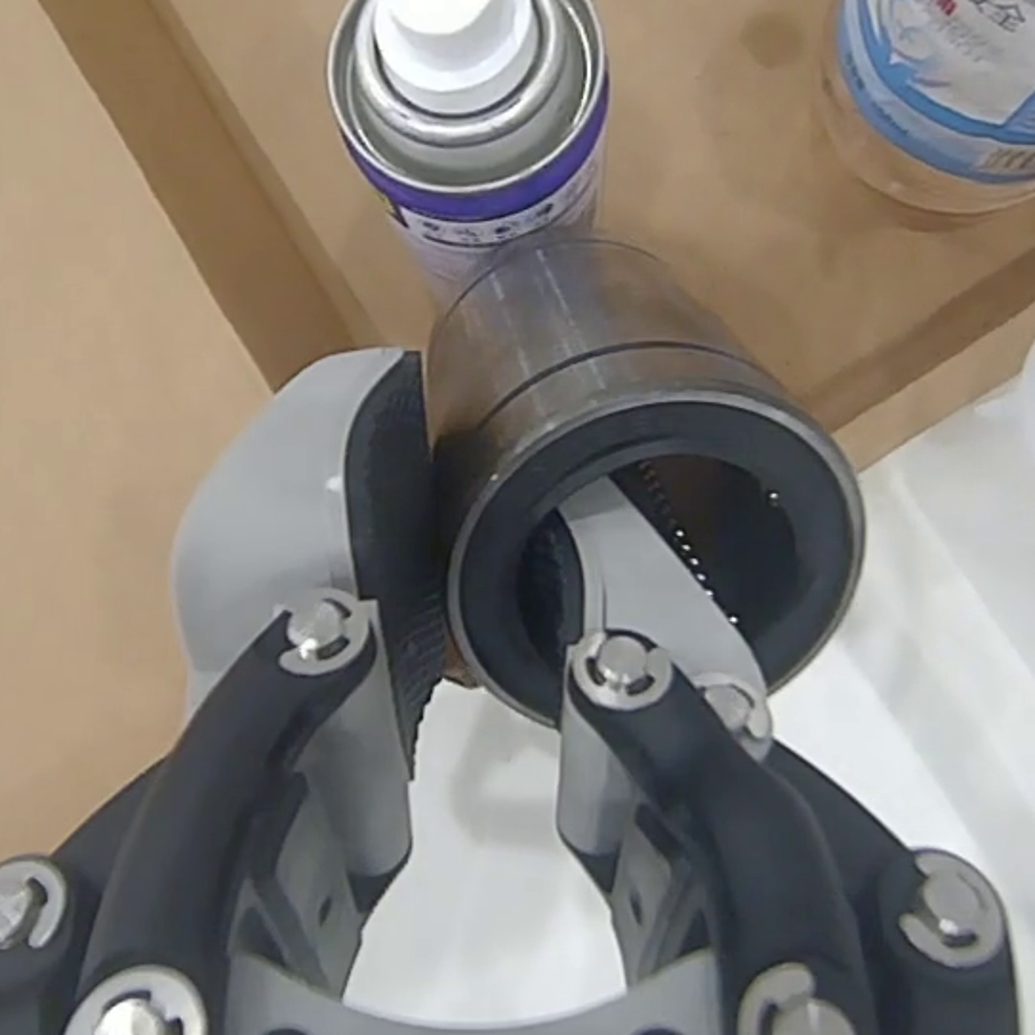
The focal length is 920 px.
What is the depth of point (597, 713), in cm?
8.7
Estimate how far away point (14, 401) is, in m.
0.187
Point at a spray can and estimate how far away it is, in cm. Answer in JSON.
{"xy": [467, 63], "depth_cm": 12.6}
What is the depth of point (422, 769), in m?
0.222
